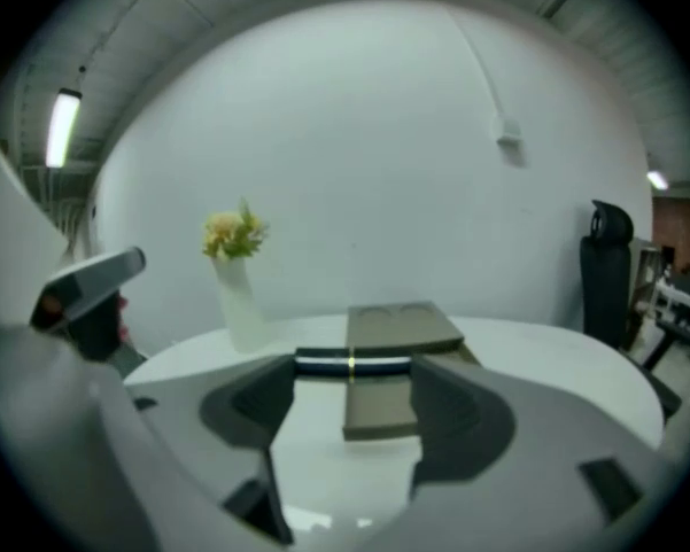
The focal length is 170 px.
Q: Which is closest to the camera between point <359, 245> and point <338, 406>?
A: For point <359, 245> versus point <338, 406>, closer to the camera is point <338, 406>.
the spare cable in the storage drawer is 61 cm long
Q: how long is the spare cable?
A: the spare cable is 61 cm long.
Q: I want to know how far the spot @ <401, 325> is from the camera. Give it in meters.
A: From the viewpoint of this photo, the spot @ <401, 325> is 0.367 m away.
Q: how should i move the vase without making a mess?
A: grip it gently and keep it upright
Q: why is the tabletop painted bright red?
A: it isn't, the tabletop is white
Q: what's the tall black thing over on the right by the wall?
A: that's a black office chair with a headrest.
